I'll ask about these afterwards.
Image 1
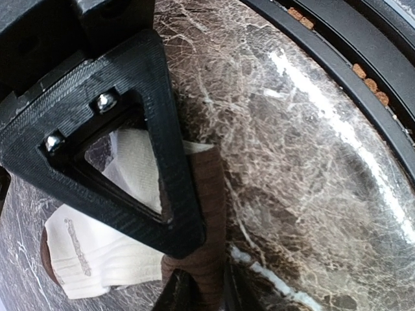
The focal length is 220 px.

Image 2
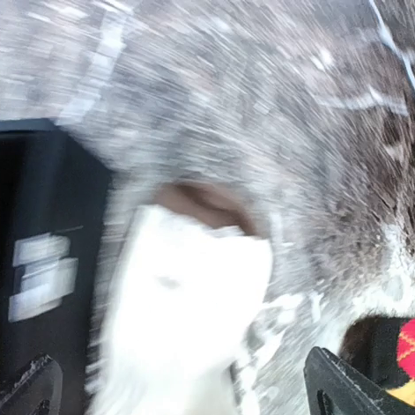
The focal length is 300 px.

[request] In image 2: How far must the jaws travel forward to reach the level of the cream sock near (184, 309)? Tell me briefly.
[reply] About 59 millimeters, forward only.
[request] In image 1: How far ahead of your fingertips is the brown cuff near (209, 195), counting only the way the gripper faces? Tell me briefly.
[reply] About 10 millimeters.
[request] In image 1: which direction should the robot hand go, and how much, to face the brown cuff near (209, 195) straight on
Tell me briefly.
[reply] 0 millimeters to the right and 38 millimeters up, roughly.
